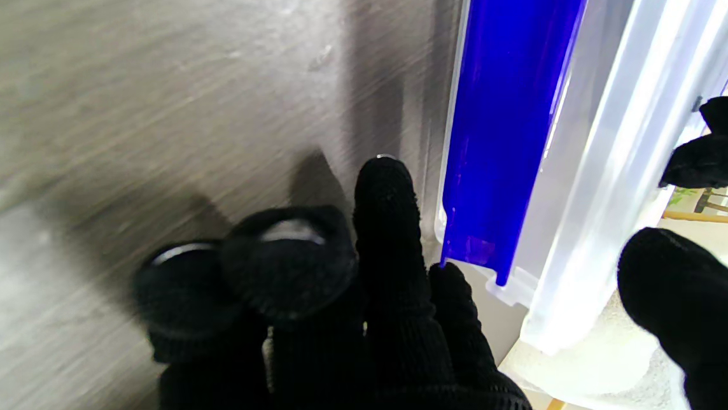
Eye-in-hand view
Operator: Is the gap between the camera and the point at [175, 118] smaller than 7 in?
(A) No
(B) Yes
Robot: (B) Yes
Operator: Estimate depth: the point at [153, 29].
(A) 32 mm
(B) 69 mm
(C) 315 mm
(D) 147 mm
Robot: (B) 69 mm
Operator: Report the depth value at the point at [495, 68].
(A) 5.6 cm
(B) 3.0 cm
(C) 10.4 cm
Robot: (C) 10.4 cm
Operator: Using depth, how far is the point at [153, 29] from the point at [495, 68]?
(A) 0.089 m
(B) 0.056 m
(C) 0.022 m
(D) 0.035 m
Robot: (A) 0.089 m
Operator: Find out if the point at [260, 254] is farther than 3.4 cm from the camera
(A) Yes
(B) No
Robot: (A) Yes
